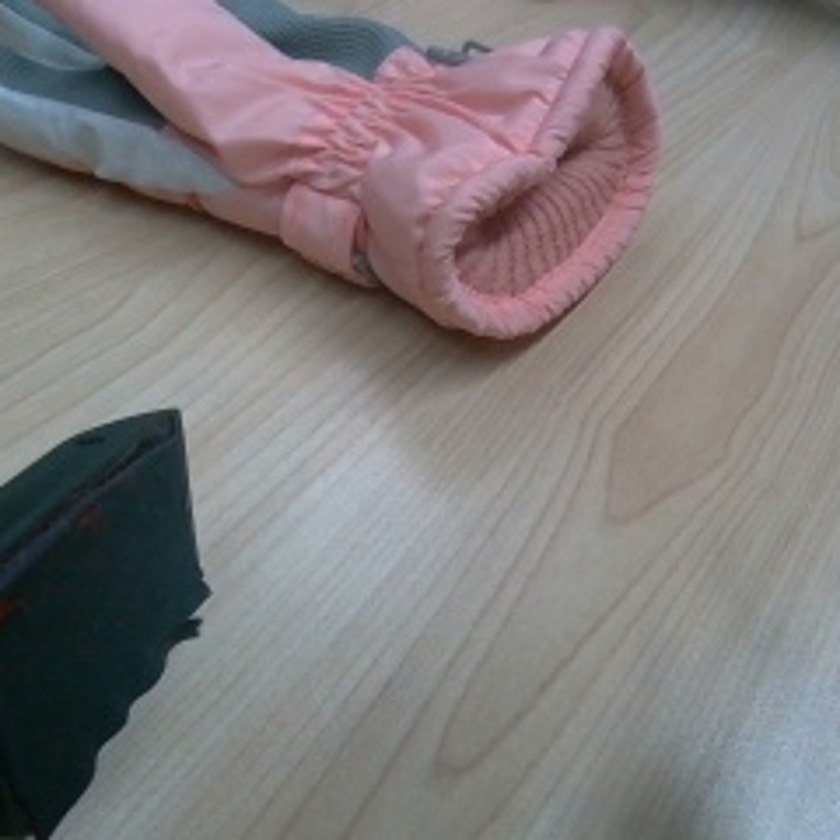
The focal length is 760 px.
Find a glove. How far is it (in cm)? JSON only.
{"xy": [449, 183], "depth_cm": 15.5}
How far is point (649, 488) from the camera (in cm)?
15.8
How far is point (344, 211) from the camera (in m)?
0.176
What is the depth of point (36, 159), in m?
0.221
